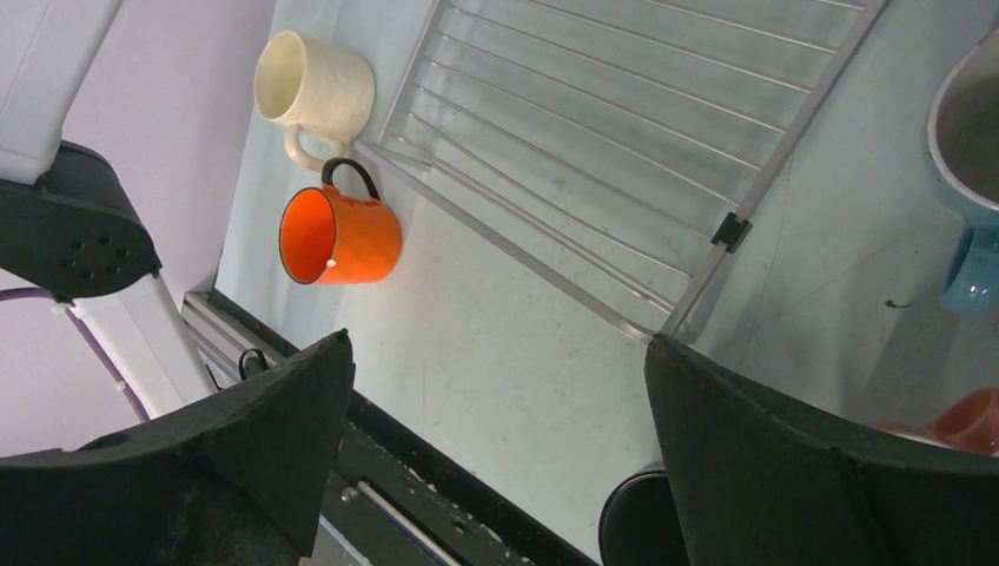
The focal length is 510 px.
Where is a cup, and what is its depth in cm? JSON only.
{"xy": [313, 79], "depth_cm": 48.8}
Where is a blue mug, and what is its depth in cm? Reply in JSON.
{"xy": [976, 197], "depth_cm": 19.5}
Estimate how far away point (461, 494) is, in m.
0.481
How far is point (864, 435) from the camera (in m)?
0.077
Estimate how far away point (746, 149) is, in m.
0.337
